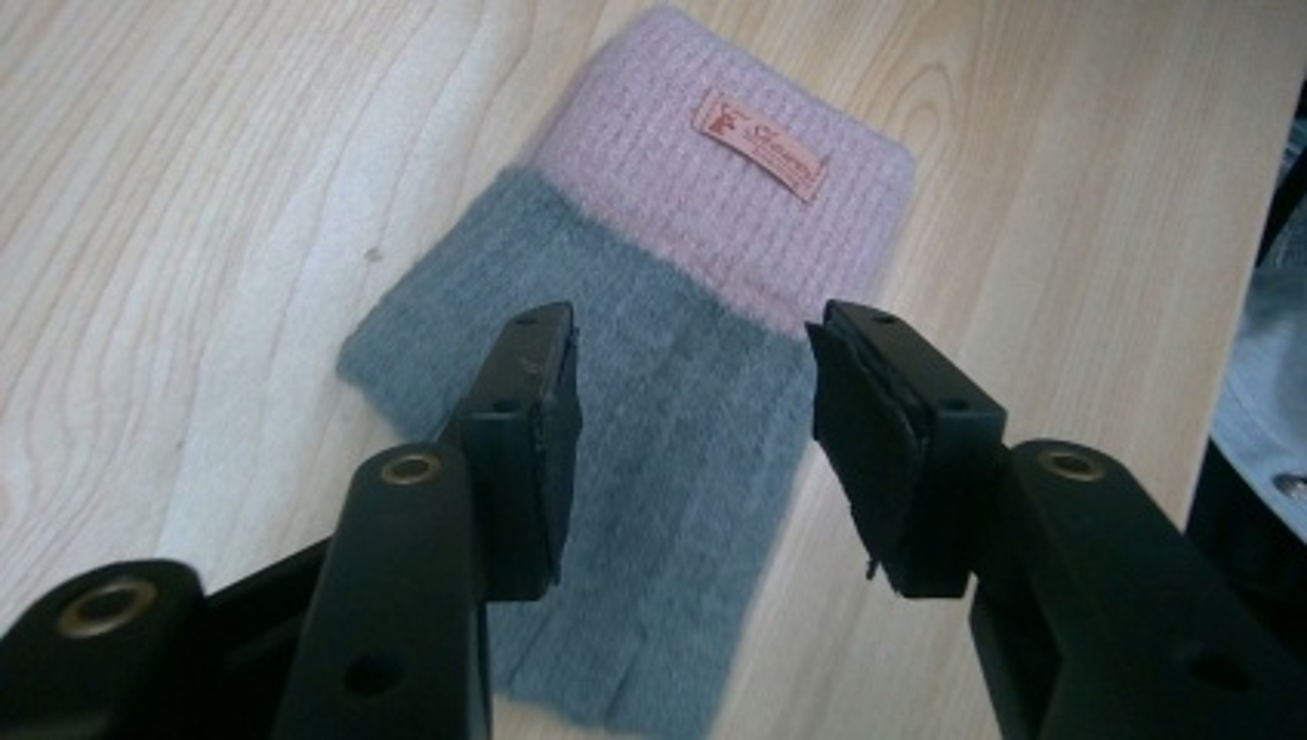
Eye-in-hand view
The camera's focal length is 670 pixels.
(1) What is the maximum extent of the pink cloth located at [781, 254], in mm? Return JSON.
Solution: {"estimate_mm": 81}
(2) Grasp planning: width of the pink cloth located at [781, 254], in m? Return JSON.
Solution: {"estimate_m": 0.050}
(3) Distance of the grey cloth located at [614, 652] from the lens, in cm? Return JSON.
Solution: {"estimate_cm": 14.6}
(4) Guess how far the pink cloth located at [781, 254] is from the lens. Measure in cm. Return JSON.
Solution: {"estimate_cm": 15.0}
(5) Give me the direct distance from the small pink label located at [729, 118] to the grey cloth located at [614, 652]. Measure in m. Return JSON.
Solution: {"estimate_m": 0.120}
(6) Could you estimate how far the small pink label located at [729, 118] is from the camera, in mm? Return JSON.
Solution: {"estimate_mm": 148}
